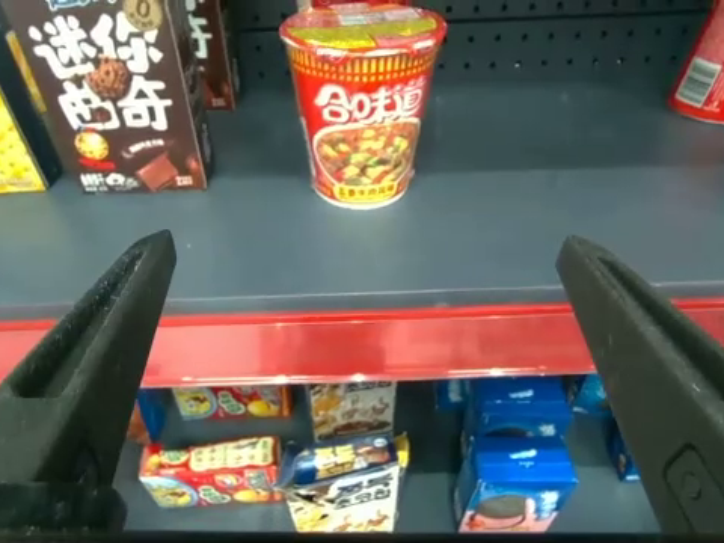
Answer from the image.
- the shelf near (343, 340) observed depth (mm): 260
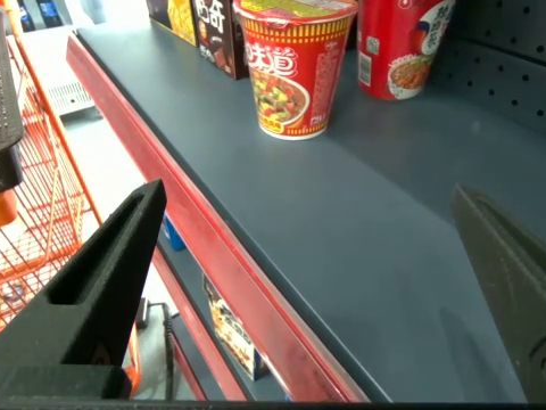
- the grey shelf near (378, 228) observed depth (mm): 294
